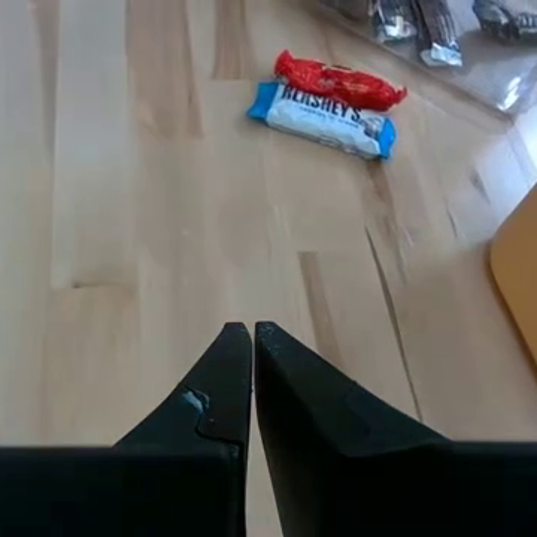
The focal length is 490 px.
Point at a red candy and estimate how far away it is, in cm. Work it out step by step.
Pixel: (339, 82)
Endpoints: (277, 63), (399, 102)
Size in the image = sqrt((399 - 277)^2 + (102 - 63)^2) = 128 px
Real size: about 8.1 cm
Depth = focal length * real size / size in the image = 490 * 8.1 / 128 = 31.0 cm
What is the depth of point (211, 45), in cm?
33.1
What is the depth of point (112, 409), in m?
0.22
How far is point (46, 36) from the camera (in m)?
0.32
